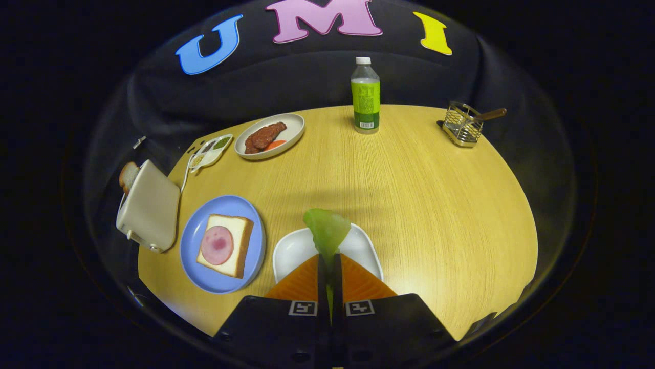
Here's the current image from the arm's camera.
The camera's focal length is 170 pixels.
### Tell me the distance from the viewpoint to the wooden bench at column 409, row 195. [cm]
about 25.6 centimeters

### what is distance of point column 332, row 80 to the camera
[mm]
about 462 millimeters

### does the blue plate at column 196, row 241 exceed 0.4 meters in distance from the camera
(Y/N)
N

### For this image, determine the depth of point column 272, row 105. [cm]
about 53.7 centimeters

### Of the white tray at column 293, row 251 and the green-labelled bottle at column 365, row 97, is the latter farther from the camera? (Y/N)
Y

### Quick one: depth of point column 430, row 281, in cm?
about 16.5 centimeters

